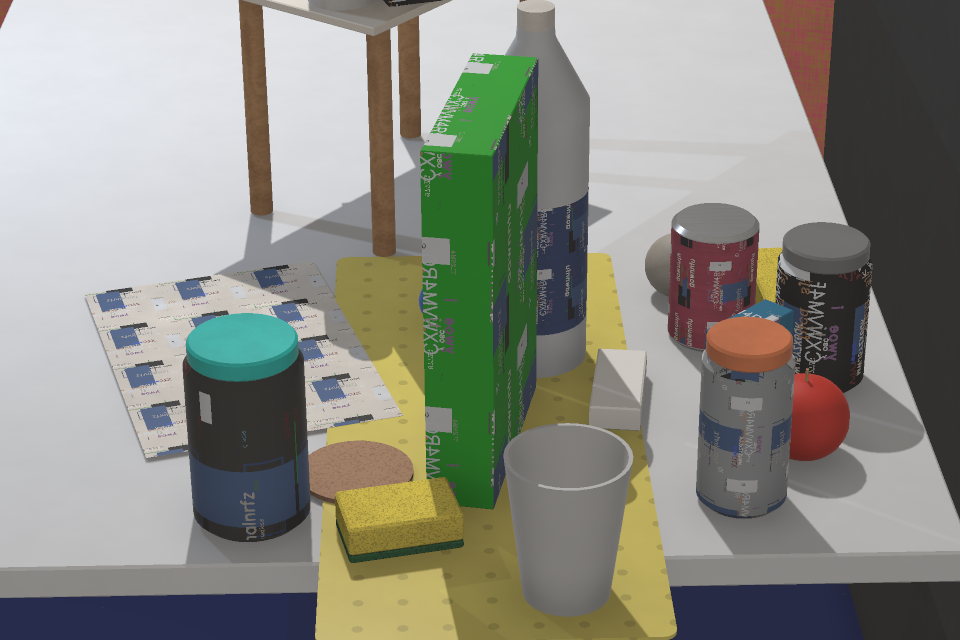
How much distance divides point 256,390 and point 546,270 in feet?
1.074

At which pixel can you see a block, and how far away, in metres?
(618, 389), 1.870 metres

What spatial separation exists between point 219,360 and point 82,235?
575 millimetres

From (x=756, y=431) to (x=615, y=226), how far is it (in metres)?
0.528

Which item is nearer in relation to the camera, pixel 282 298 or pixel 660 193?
pixel 282 298

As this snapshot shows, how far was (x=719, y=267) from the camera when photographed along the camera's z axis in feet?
6.335

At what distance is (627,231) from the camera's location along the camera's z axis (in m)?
2.185

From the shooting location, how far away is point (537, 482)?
1.648m

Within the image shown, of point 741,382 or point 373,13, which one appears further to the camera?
point 373,13

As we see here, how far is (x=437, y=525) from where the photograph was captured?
1.690 meters

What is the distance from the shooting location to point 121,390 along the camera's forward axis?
1915 mm

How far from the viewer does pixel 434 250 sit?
165.7cm

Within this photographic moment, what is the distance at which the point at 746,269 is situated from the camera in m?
1.942

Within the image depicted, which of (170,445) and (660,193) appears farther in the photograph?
(660,193)

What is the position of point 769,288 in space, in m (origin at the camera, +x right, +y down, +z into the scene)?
(0.250, -0.027, 2.001)

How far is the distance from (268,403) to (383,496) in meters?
0.118

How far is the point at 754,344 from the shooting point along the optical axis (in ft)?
5.544

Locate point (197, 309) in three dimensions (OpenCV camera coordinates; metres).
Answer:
(-0.249, -0.009, 2.042)
